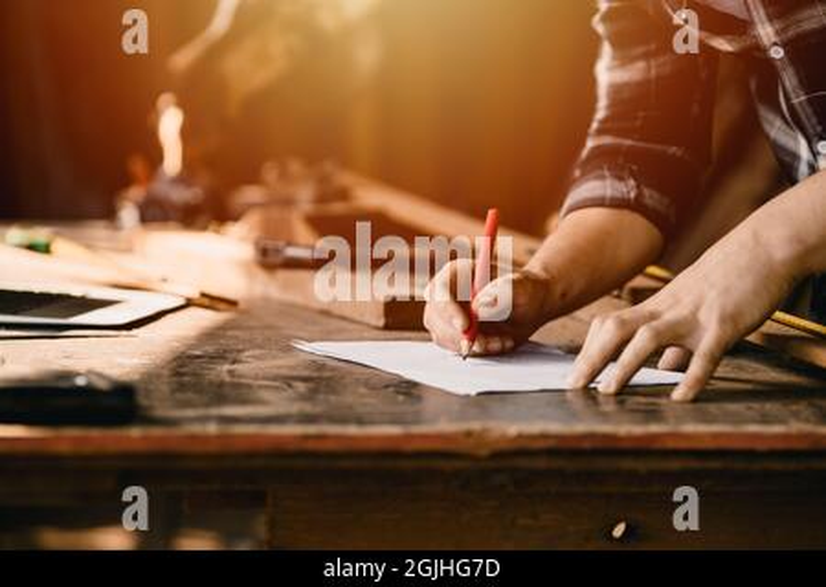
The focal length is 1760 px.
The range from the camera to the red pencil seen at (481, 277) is 1.45 m.
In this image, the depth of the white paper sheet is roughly 1.40 m.
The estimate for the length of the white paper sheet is 0.31 m.
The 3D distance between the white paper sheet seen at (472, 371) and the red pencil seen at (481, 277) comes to 0.09 m.
